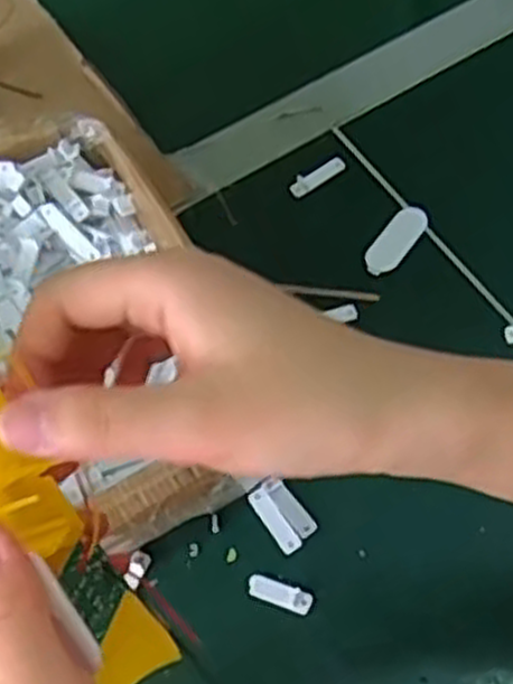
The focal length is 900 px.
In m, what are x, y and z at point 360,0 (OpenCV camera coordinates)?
(0.131, -0.427, 1.156)

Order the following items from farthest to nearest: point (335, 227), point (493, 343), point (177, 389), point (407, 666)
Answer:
point (335, 227), point (493, 343), point (407, 666), point (177, 389)

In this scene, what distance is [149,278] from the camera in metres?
0.251

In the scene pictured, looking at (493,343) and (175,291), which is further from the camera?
(493,343)

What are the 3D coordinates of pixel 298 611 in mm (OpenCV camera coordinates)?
(20, 129, 419)

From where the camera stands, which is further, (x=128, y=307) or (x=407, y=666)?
(x=407, y=666)

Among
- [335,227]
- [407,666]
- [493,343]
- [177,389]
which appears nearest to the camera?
[177,389]

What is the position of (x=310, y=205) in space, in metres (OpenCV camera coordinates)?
(0.033, -0.082, 0.548)

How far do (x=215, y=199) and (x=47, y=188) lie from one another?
11.1 cm

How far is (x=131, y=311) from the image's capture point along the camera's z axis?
10.11 inches

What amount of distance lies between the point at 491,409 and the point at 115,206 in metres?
0.291

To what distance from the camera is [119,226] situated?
1.618 ft

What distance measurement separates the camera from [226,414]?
23.9cm

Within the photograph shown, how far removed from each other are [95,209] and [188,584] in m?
0.203

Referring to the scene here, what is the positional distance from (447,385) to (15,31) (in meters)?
0.513

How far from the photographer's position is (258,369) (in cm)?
24.2

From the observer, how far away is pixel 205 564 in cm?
44.0

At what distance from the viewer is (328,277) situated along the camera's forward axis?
0.519m

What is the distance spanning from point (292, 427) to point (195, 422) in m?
0.026

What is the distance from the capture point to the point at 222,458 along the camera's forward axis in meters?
0.240

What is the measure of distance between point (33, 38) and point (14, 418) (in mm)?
480

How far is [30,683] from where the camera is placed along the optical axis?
0.766 ft

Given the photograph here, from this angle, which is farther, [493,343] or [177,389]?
[493,343]
